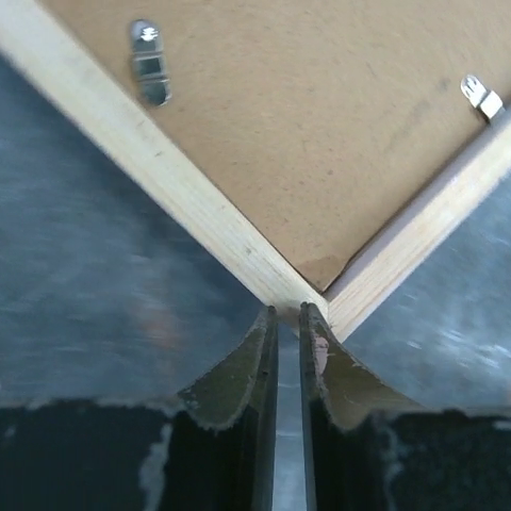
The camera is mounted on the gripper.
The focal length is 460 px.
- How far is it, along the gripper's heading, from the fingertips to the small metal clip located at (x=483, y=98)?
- 7.4 cm
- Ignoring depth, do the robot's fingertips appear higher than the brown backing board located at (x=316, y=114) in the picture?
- no
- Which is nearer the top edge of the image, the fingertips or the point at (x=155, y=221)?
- the point at (x=155, y=221)
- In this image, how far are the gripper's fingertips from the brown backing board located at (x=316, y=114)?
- 6.7 cm
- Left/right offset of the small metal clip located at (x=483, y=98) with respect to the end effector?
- right 7.3 cm
